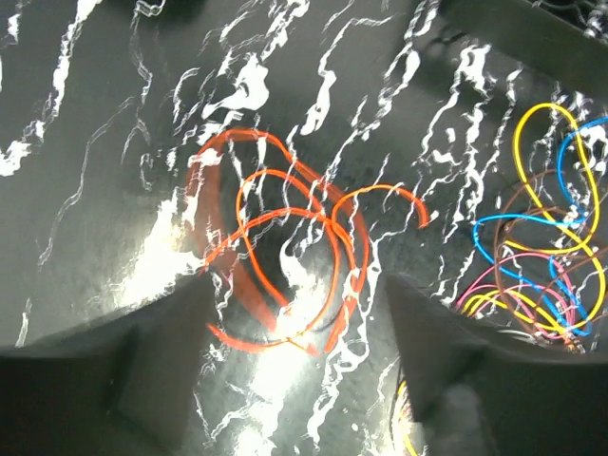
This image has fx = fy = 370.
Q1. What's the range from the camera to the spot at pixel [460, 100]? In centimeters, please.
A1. 30.5 cm.

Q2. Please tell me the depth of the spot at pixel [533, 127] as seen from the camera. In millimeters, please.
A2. 316 mm.

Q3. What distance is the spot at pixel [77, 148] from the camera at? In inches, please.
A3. 10.0 in.

